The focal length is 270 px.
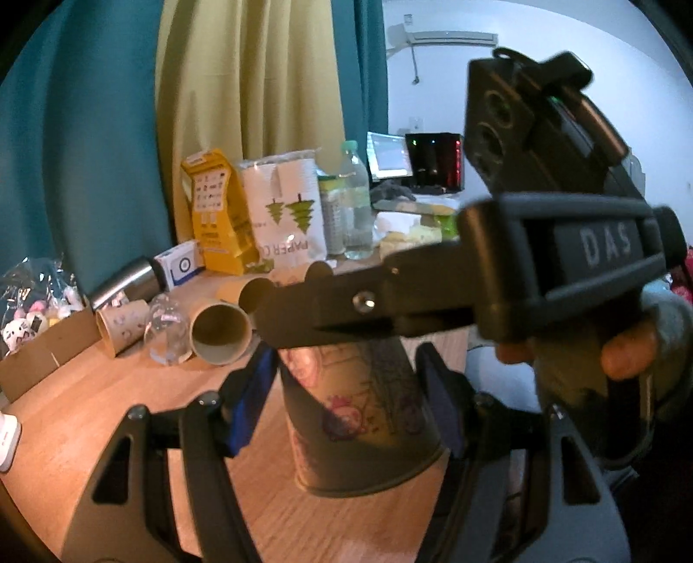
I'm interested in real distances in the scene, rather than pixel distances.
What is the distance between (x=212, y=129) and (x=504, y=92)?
67.4 centimetres

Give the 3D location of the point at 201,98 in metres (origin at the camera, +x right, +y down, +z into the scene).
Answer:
(-0.327, -0.419, 0.439)

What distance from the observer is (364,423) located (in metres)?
0.084

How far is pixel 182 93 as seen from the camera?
0.369m

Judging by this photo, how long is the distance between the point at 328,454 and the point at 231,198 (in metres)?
0.497

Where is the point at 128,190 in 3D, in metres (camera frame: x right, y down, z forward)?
(-0.425, -0.178, 0.375)

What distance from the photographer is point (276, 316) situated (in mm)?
74

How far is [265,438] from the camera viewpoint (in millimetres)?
185

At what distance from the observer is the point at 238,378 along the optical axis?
0.085 meters

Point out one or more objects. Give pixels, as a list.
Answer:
- clear cup [169,329]

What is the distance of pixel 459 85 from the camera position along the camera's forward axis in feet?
5.252

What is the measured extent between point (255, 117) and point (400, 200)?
0.465 metres

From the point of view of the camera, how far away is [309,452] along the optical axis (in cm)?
8.5

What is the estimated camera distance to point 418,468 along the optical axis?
0.078 metres

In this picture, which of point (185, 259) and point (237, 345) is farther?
point (185, 259)

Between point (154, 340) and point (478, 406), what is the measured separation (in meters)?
0.323

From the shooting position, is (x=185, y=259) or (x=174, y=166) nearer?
(x=174, y=166)

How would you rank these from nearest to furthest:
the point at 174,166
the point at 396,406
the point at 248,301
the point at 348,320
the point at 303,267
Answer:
the point at 348,320
the point at 396,406
the point at 303,267
the point at 248,301
the point at 174,166
